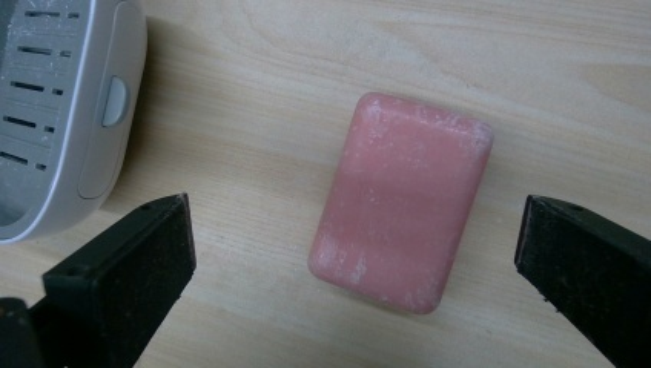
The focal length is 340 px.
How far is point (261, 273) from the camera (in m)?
0.162
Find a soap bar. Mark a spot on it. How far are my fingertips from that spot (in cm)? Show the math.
Where the fingertips would meet: pixel (351, 203), depth ≈ 11.2 cm
Soap bar: pixel (416, 149), depth ≈ 12.1 cm
Ahead = object depth - fingertip depth = 12.1 - 11.2 = 0.9 cm
Right of the fingertips ≈ 2.4 cm
Down from the fingertips ≈ -1.9 cm
Straight-line distance = sqrt(ahead^2 + right^2 + down^2) = sqrt(0.9^2 + 2.4^2 + (-1.9)^2) = 3.2 cm
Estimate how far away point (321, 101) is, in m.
0.158
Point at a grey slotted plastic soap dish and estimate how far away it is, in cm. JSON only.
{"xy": [80, 94], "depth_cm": 12.6}
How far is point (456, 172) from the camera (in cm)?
11.8
